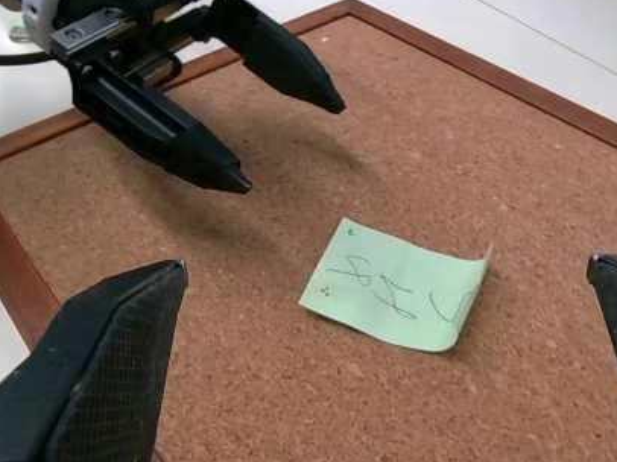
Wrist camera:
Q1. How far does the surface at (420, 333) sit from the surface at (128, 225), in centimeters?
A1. 14.1cm

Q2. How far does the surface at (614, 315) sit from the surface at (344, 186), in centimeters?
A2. 19.9cm

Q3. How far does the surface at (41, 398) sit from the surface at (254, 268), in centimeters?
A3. 19.2cm

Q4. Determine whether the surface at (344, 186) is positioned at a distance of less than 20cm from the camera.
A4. no

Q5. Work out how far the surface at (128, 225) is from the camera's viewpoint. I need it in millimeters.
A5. 277mm

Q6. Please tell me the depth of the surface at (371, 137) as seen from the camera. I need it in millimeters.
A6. 316mm

